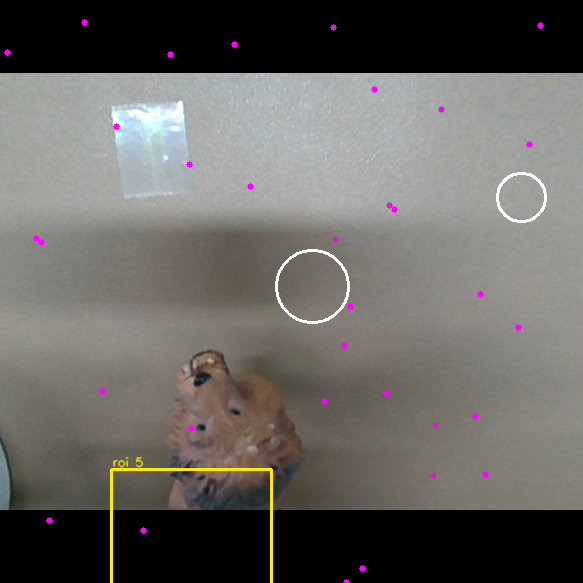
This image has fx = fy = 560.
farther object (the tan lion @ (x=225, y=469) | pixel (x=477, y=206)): pixel (x=477, y=206)
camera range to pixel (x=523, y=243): 20.3 centimeters
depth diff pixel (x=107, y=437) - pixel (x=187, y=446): 7.8 centimeters
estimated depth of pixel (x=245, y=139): 19.0 centimeters
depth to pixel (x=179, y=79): 18.5 centimeters
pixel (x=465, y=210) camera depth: 19.9 centimeters
